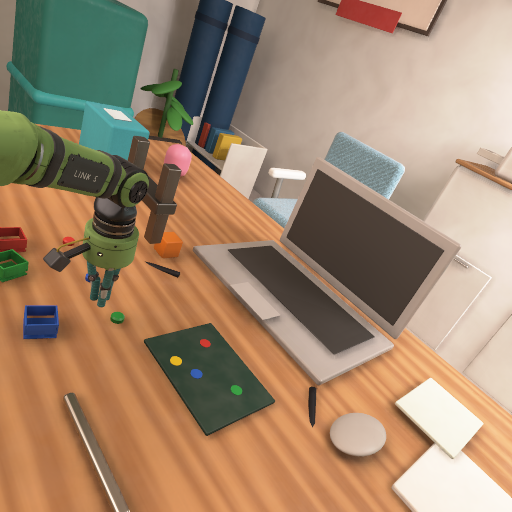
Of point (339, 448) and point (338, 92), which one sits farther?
point (338, 92)

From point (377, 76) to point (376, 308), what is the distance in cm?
258.5

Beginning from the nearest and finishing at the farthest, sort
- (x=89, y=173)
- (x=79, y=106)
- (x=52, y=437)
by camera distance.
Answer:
(x=89, y=173) < (x=52, y=437) < (x=79, y=106)

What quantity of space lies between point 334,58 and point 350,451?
131.58 inches

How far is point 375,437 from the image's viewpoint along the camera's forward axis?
721 millimetres

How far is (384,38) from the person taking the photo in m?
3.023

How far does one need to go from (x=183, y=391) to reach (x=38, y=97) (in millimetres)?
2225

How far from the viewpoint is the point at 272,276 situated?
1094mm

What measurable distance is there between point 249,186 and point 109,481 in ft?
10.710

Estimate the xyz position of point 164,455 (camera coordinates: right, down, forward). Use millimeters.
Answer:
(-133, 290, 586)

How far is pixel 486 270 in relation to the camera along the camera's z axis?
2.191 meters

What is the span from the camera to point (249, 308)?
0.953 metres

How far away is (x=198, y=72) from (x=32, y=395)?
3.283 m

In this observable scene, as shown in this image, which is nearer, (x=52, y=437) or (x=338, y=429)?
(x=52, y=437)

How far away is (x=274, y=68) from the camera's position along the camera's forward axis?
3813 mm

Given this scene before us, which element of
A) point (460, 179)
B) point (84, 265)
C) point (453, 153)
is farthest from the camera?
point (453, 153)

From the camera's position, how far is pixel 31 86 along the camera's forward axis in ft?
7.556

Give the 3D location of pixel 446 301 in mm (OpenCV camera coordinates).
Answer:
(1108, 265, 2344)

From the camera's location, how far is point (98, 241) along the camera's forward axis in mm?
616

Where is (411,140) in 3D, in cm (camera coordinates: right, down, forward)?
(113.4, -84.2, 293.9)

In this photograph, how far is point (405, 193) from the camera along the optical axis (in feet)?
9.851

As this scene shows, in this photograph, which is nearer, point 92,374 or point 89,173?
point 89,173

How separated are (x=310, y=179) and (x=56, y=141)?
858 mm
